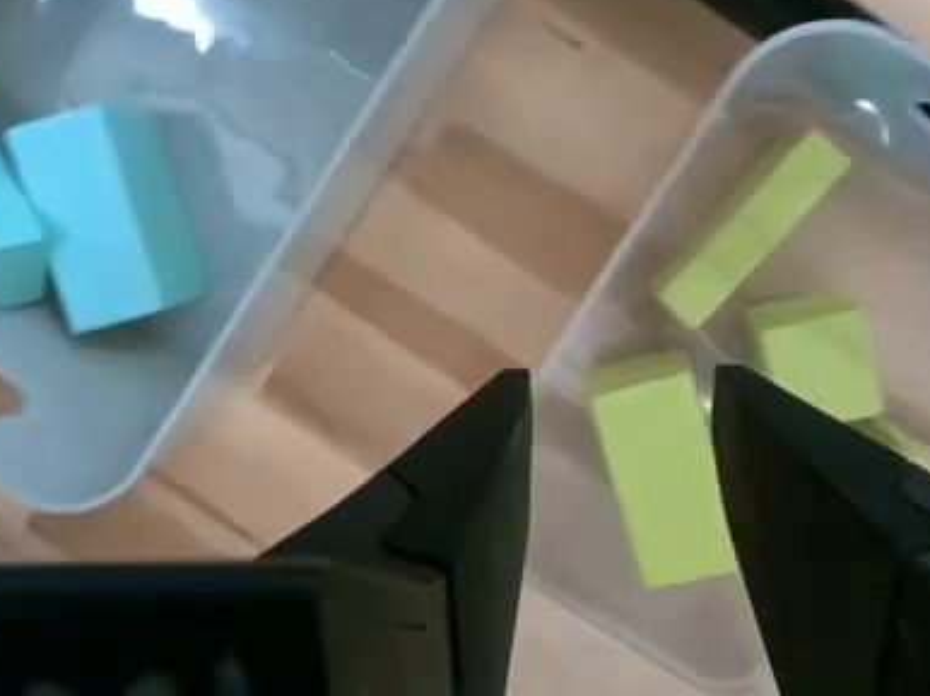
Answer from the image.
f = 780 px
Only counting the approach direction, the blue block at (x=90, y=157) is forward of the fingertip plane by 11.8 cm.
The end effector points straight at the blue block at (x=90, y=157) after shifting 14.2 cm left and 0.8 cm up.
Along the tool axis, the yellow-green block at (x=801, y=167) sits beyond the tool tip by 10.8 cm.
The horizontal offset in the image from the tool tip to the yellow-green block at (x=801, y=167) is 5.4 cm right.
